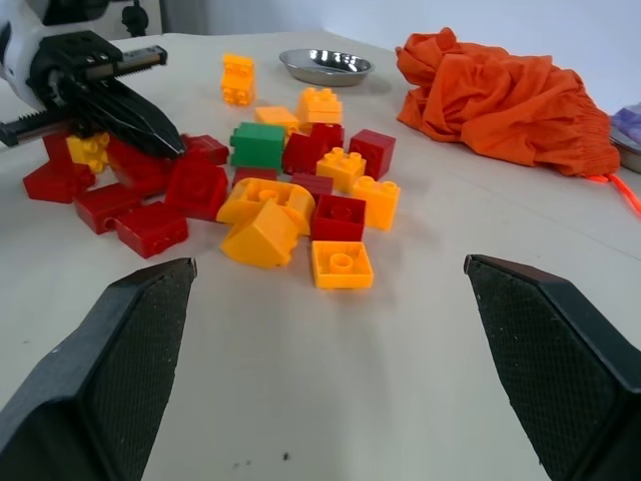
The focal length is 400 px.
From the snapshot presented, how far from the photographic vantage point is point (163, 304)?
0.08 meters

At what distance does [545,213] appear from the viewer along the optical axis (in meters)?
0.33

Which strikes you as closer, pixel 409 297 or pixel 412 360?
pixel 412 360

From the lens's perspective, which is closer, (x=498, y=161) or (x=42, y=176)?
(x=42, y=176)

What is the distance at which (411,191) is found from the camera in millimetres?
333

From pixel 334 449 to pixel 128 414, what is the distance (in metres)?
0.11

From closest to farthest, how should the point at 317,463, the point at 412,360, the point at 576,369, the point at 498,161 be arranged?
1. the point at 576,369
2. the point at 317,463
3. the point at 412,360
4. the point at 498,161

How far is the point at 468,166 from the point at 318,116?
155 mm

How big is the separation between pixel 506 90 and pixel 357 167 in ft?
0.66

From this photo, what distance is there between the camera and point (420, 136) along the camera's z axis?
44.0 cm

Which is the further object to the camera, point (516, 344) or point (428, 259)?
point (428, 259)

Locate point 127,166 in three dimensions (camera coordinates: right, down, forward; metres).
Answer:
(-0.129, -0.050, 0.270)

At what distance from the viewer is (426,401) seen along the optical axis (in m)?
0.18

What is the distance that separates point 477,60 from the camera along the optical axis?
0.41 metres

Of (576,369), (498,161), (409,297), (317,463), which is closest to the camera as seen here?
(576,369)

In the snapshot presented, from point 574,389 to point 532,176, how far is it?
373mm

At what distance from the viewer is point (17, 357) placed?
0.18 meters

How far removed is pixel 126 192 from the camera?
25.7 centimetres

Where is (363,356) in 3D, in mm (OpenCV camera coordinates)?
(23, 57, 193)

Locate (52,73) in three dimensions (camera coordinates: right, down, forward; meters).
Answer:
(-0.167, -0.105, 0.248)

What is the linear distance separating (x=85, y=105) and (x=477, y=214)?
0.29 meters

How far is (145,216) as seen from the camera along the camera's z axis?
238 millimetres

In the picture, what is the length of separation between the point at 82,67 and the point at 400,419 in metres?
0.27
